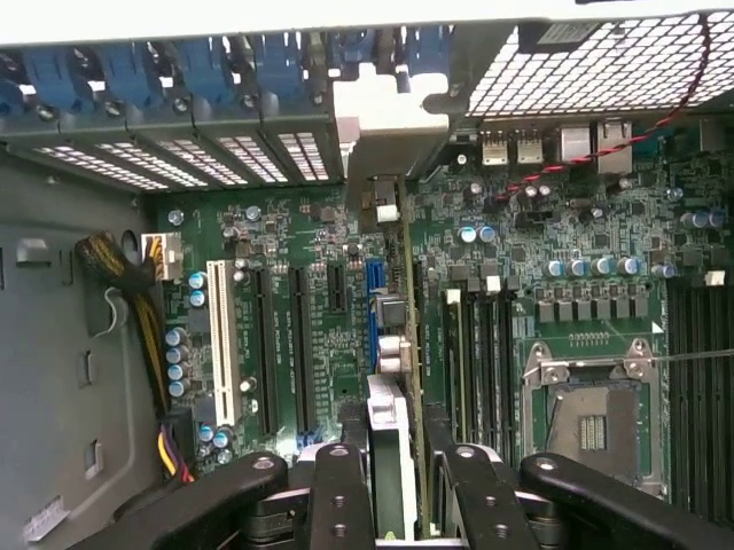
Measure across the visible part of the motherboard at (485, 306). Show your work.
Physical size ≈ 27.6 cm
Opposite edges: (164, 290), (668, 316)
Size in the image = √((668 - 164)² + (316 - 290)²) = 505 px
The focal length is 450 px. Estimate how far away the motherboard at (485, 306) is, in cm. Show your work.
Depth = focal length × physical size / size in the image = 450 × 27.6 / 505 = 24.6 cm
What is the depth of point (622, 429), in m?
0.246
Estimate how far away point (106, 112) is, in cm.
13.3
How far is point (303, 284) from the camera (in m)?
0.238
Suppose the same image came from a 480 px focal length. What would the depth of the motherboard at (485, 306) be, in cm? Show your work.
Depth = focal length × physical size / size in the image = 480 × 27.6 / 505 = 26.2 cm
